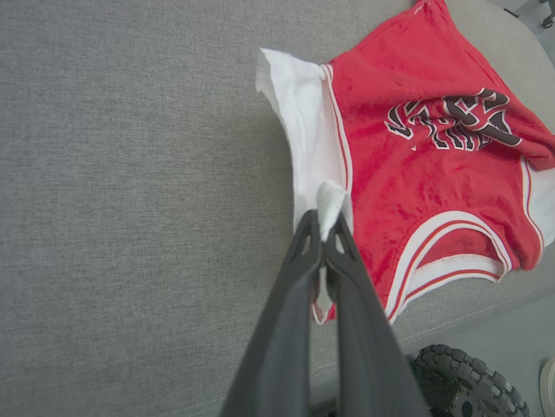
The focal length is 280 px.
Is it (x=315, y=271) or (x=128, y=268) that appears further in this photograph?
(x=128, y=268)

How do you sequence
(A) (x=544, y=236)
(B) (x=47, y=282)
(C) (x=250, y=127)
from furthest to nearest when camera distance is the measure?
(A) (x=544, y=236), (C) (x=250, y=127), (B) (x=47, y=282)

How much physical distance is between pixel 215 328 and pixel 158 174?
0.321 ft

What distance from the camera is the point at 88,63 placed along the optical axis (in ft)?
0.579

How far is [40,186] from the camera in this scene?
15.7cm

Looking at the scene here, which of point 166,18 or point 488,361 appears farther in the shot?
point 488,361

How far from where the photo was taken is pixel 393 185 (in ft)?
0.738

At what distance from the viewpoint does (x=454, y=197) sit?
0.247 metres

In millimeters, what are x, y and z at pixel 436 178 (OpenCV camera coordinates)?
(145, -27, 242)

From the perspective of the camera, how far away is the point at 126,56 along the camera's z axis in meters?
0.185

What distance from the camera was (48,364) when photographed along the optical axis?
14.9cm

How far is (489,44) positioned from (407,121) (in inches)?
10.84

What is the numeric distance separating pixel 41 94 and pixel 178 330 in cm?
15.3

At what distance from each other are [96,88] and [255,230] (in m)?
0.127

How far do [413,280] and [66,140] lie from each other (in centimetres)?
25.4

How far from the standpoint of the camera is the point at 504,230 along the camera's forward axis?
10.37 inches

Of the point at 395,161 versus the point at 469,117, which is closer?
the point at 395,161

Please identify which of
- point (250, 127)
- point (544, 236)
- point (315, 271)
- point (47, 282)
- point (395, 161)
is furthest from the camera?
point (544, 236)

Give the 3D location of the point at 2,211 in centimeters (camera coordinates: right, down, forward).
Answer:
(-13.6, 0.2, 15.1)

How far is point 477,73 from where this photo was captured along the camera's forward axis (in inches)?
11.44

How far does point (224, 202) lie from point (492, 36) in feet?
1.569

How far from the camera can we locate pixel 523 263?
10.52 inches

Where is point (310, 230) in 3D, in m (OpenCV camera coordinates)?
(0.011, 0.007, 0.091)
